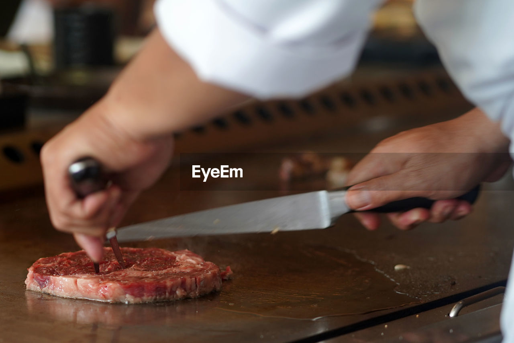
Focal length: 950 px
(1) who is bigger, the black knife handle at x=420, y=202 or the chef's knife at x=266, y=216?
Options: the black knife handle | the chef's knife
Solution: the chef's knife
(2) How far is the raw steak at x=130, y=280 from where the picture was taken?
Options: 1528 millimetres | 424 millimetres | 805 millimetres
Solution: 805 millimetres
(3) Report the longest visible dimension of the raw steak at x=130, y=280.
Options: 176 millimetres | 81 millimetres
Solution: 176 millimetres
